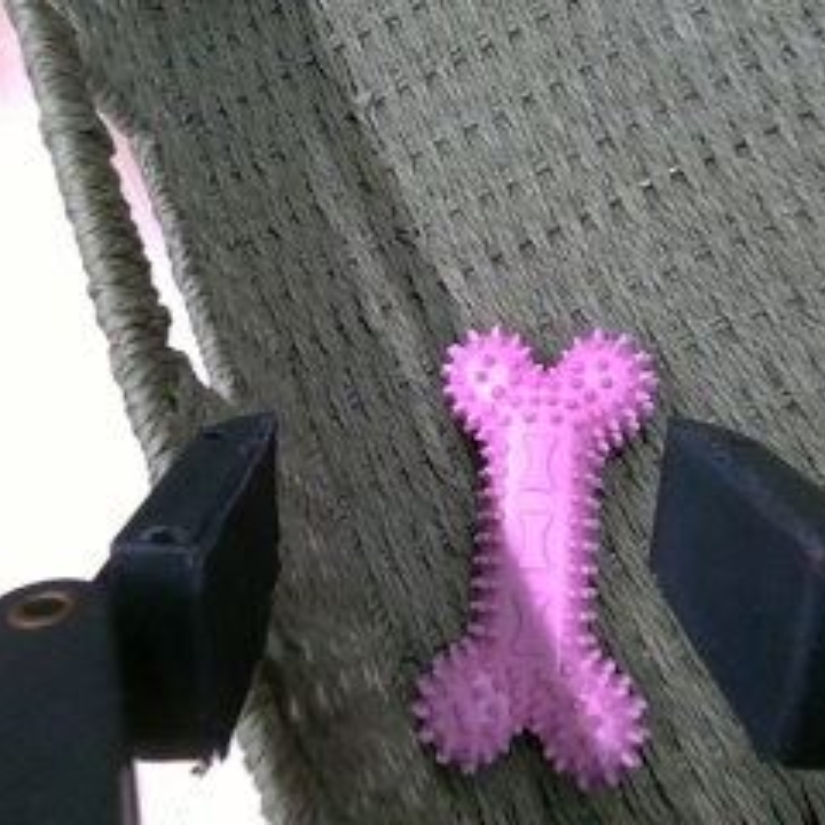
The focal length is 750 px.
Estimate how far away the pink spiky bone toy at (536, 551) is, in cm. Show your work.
Real span ≈ 9.4 cm
Opposite edges: (530, 735), (543, 364)
Span in the image = √((543 - 530)² + (735 - 364)²) = 371 px
Depth = focal length × real span / span in the image = 750 × 9.4 / 371 = 19.0 cm
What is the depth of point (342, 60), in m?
0.266
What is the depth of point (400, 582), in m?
0.224
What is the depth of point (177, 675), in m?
0.072
